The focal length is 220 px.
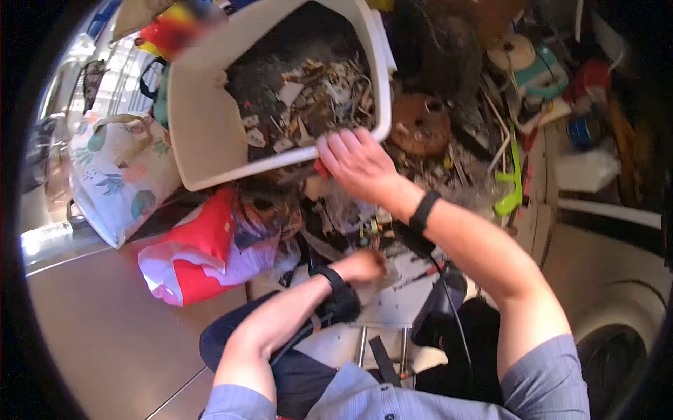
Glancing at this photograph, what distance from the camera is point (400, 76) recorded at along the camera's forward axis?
1.769 ft

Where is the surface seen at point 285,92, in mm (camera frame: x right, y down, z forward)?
(-204, -391, 570)

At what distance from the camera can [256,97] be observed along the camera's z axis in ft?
1.961

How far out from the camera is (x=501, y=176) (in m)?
0.478

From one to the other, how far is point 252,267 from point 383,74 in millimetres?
497

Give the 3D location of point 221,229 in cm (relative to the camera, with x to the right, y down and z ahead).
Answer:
(-28.0, 2.7, 40.9)

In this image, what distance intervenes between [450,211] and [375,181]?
0.384 feet

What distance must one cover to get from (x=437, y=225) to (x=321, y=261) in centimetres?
42.6

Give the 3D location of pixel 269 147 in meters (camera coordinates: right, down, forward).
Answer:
(-0.261, -0.226, 0.637)

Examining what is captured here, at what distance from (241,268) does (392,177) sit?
1.280ft

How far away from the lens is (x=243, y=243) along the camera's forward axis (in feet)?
1.631

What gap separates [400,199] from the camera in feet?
1.019

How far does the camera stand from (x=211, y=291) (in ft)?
1.236

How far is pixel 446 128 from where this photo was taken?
502 millimetres

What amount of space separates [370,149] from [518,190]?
1.554ft

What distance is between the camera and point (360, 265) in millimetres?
440

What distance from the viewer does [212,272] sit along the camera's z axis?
1.211 feet
